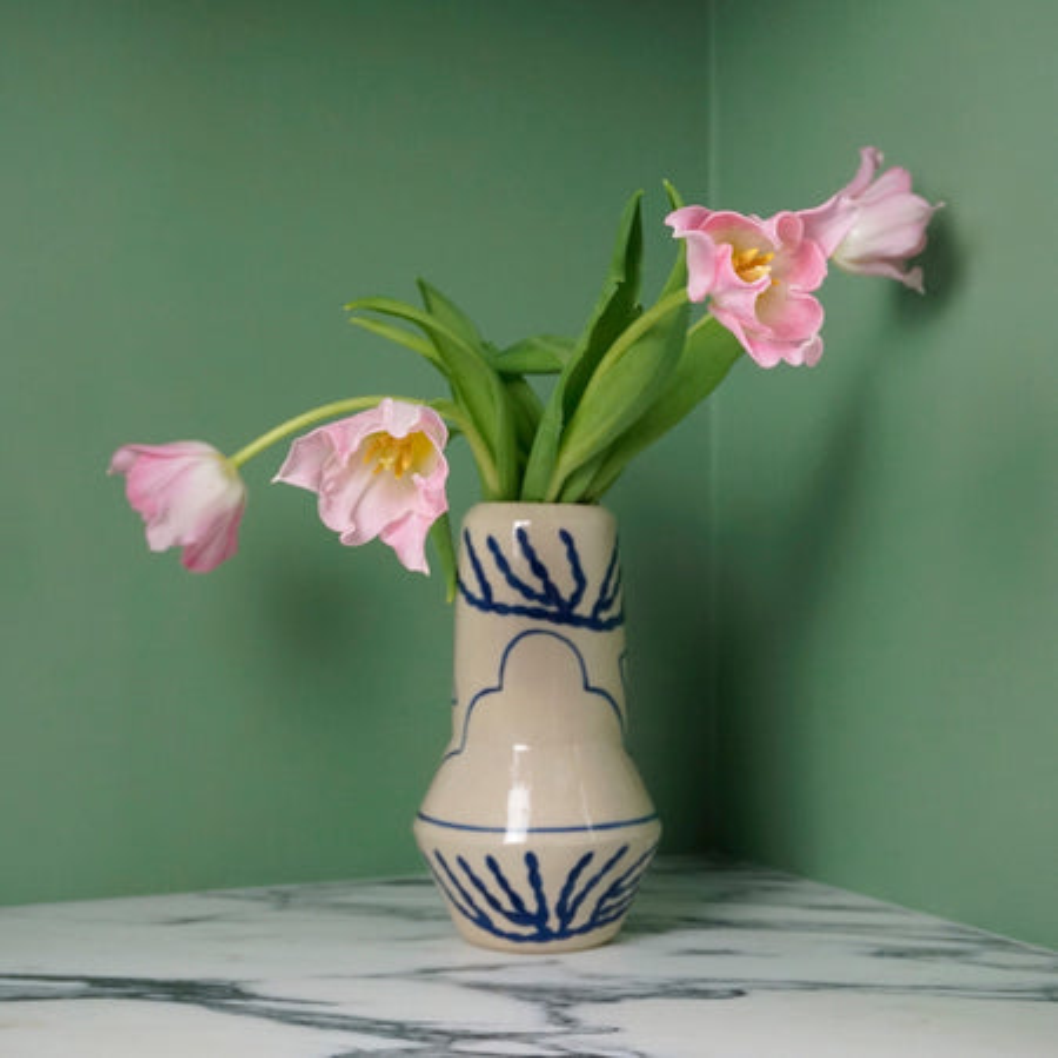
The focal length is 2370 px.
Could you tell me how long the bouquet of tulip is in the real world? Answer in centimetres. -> 40.4
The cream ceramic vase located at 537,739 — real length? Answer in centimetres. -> 21.5
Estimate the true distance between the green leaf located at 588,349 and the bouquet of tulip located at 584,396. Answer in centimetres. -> 2.3
